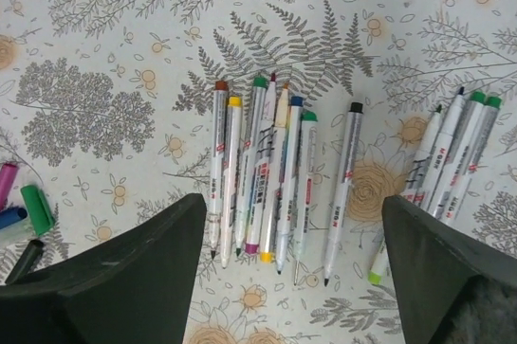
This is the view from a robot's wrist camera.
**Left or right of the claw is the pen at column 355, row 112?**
right

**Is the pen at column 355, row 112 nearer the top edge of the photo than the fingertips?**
yes

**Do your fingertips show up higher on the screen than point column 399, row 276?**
yes

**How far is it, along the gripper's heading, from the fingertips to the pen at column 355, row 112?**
12.9 centimeters

